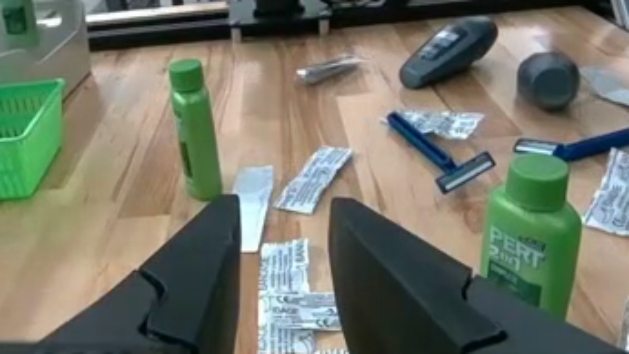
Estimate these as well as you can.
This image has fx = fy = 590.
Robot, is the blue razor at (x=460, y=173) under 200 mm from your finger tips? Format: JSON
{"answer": false}

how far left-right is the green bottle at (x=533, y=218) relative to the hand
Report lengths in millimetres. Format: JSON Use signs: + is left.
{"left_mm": -112}

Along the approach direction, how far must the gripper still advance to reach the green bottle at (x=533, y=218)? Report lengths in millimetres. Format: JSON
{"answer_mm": 116}

